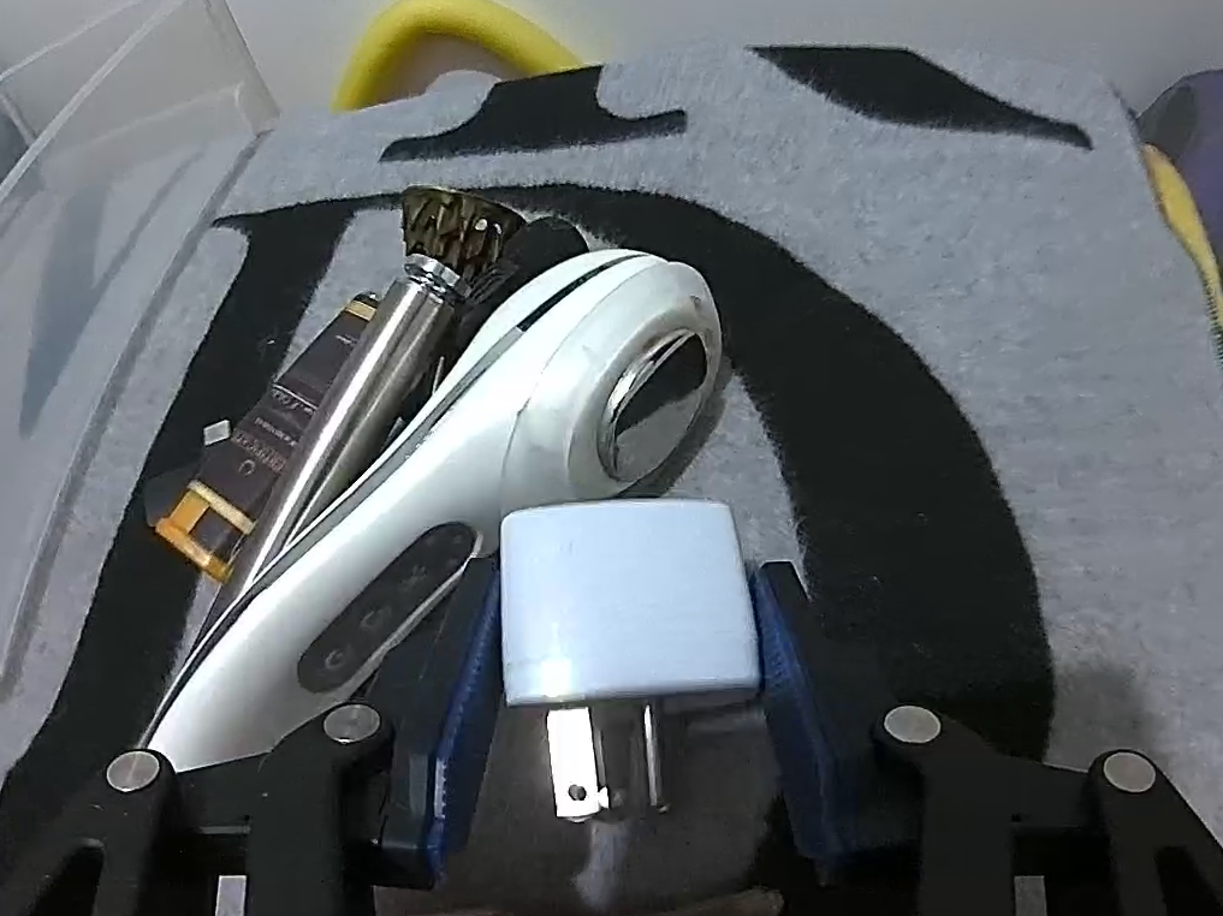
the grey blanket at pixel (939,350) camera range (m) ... 0.154
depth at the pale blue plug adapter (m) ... 0.103
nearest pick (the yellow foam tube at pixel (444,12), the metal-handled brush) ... metal-handled brush
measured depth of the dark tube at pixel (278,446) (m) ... 0.152
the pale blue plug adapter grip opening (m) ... 0.036
